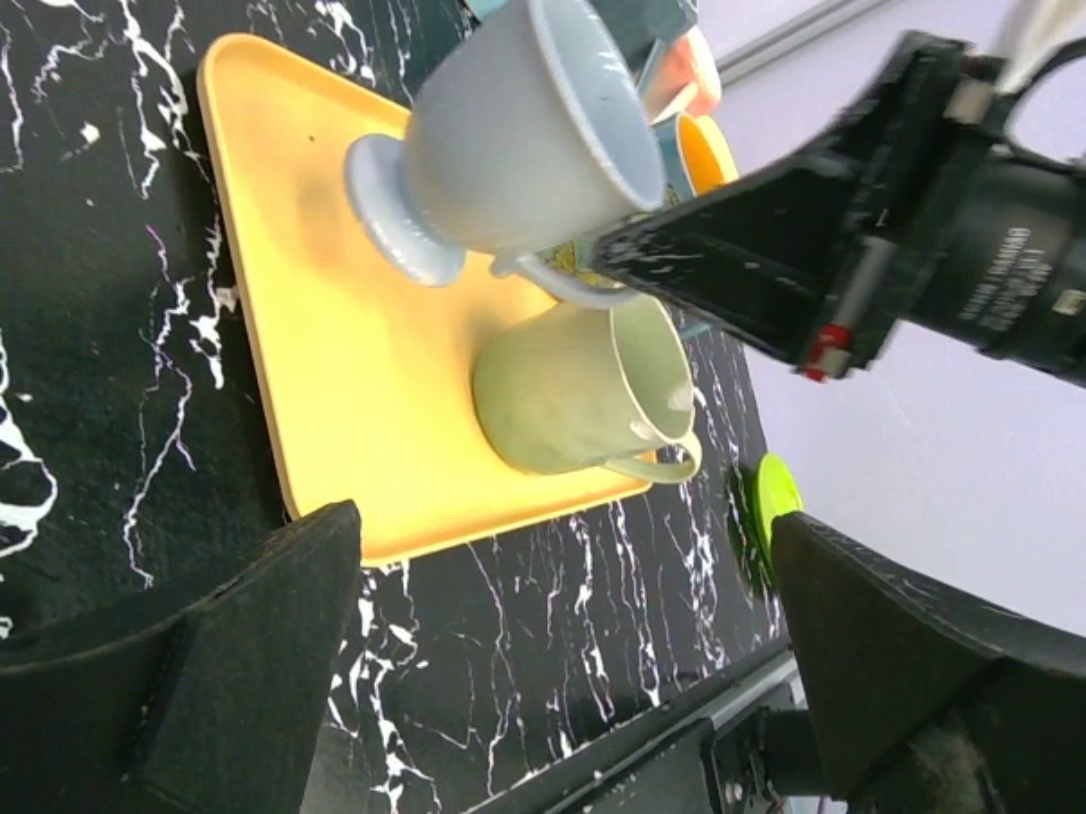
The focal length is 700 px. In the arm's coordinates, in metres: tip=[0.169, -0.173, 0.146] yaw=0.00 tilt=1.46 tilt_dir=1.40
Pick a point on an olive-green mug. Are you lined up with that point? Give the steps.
Olive-green mug: at (577, 386)
Where the gripper would land, going straight down: (198, 618)
Gap right in the image: about 0.105 m
Gap up in the image: about 0.118 m
Image right, in the arm's axes = (cos(yaw), sin(yaw)) = (cos(0.00), sin(0.00)) = (1.000, 0.000)
Image up, in the arm's axes = (-sin(yaw), cos(yaw)) = (0.000, 1.000)
Move = gap right * image right + gap up * image up = 0.105 * (1.000, 0.000) + 0.118 * (0.000, 1.000) = (0.105, 0.118) m
Target = tip + move = (0.169, -0.173) + (0.105, 0.118) = (0.274, -0.055) m
Distance to move = sqrt(0.105^2 + 0.118^2) = 0.158 m
Lined up (within 0.02 m)? 0.158 >= 0.02, so no
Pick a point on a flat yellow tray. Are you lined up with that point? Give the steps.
Flat yellow tray: at (326, 361)
Where the gripper would land, going straight down: (198, 618)
Gap right in the image: about 0.023 m
Gap up in the image: about 0.110 m
Image right, in the arm's axes = (cos(yaw), sin(yaw)) = (cos(0.00), sin(0.00)) = (1.000, 0.000)
Image up, in the arm's axes = (-sin(yaw), cos(yaw)) = (0.000, 1.000)
Move = gap right * image right + gap up * image up = 0.023 * (1.000, 0.000) + 0.110 * (0.000, 1.000) = (0.023, 0.110) m
Target = tip + move = (0.169, -0.173) + (0.023, 0.110) = (0.192, -0.063) m
Distance to move = sqrt(0.023^2 + 0.110^2) = 0.112 m
Lined up (within 0.02 m)? 0.112 >= 0.02, so no
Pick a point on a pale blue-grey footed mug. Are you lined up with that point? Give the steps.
Pale blue-grey footed mug: at (514, 135)
Where the gripper would land, going straight down: (198, 618)
Gap right in the image: about -0.006 m (measured in the arm's xy plane; from this camera angle, the point appears right of the landing spot)
Gap up in the image: about 0.132 m
Image right, in the arm's axes = (cos(yaw), sin(yaw)) = (cos(0.00), sin(0.00)) = (1.000, 0.000)
Image up, in the arm's axes = (-sin(yaw), cos(yaw)) = (0.000, 1.000)
Move = gap right * image right + gap up * image up = -0.006 * (1.000, 0.000) + 0.132 * (0.000, 1.000) = (-0.006, 0.132) m
Target = tip + move = (0.169, -0.173) + (-0.006, 0.132) = (0.163, -0.041) m
Distance to move = sqrt((-0.006)^2 + 0.132^2) = 0.132 m
Lined up (within 0.02 m)? 0.132 >= 0.02, so no
